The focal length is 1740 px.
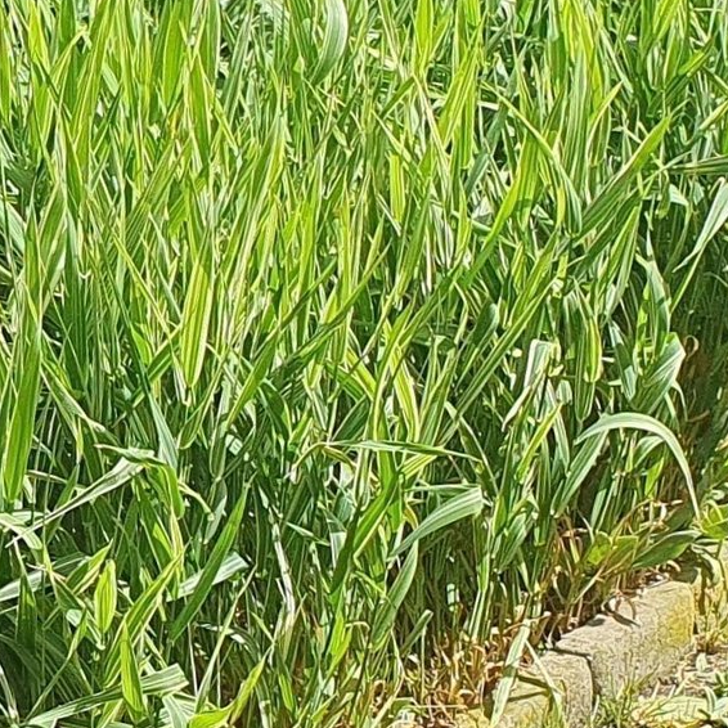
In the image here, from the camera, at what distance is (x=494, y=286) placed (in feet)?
8.28

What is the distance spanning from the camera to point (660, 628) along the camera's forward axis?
9.51ft

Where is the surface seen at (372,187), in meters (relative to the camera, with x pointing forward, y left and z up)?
(2.37, -0.01, 0.24)

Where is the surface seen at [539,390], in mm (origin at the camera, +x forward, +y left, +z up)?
(2591, -260, -39)

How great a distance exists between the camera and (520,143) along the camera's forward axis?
2659mm

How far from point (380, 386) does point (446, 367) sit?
0.64 feet

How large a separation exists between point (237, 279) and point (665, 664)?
1211 millimetres

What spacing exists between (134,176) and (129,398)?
32 cm

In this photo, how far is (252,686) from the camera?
2.09 m

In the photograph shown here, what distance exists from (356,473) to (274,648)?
25 cm

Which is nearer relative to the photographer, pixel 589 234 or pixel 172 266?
pixel 172 266

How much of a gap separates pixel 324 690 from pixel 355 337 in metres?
0.49

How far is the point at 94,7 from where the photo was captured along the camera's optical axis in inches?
91.5

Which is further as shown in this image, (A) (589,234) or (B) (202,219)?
(A) (589,234)

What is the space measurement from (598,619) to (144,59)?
47.6 inches

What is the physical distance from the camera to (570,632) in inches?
112

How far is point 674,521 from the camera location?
299 centimetres

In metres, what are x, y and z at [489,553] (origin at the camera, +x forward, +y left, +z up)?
(2.55, -0.18, -0.28)

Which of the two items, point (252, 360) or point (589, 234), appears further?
point (589, 234)

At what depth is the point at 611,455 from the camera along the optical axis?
2.82m

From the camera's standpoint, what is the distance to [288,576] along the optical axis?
2.22m
